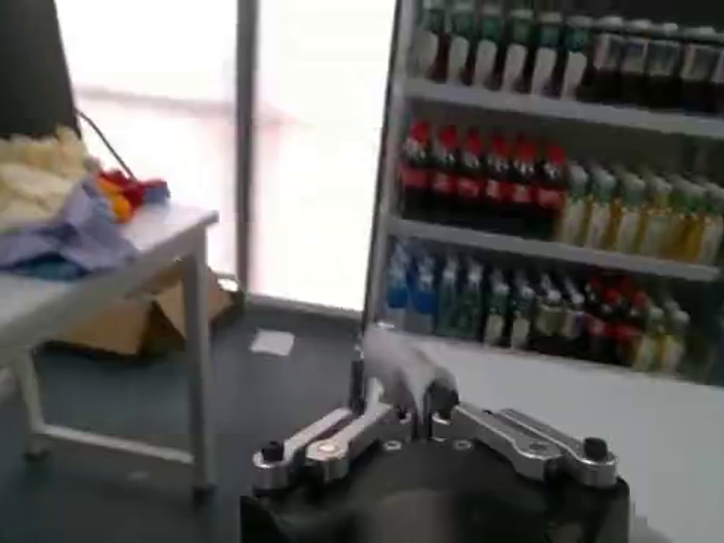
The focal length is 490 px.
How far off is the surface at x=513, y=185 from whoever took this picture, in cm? about 126 centimeters
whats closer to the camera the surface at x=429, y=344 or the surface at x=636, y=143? the surface at x=429, y=344
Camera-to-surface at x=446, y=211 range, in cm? about 134 centimeters
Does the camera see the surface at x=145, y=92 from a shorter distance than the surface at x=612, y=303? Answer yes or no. no
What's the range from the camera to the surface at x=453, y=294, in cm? about 135 centimeters
